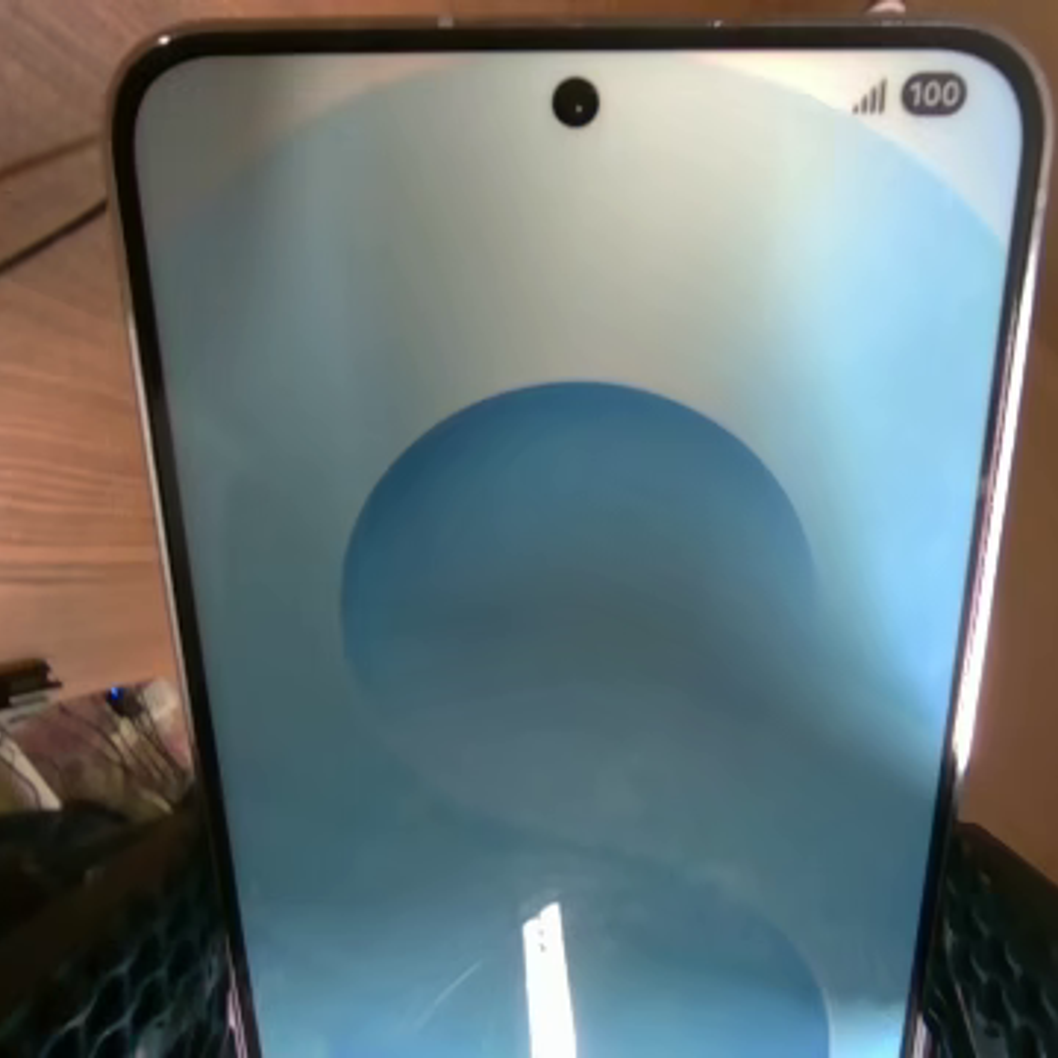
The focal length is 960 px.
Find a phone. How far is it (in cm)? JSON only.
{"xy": [580, 280], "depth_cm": 7.3}
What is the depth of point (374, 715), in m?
0.082
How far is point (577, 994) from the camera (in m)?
0.092
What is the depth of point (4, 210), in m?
0.300
